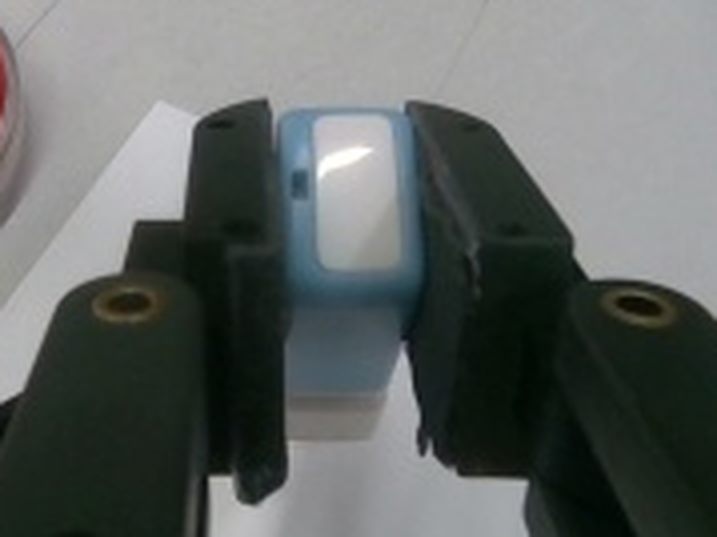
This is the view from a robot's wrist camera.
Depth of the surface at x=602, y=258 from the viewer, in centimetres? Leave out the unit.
18.8
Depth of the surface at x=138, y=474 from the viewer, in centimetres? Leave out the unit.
5.8
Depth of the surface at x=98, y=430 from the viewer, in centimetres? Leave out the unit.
6.2
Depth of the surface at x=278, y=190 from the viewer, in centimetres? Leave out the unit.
9.7
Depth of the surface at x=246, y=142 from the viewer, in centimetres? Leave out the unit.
10.3
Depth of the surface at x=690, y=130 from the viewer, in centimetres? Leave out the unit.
21.1
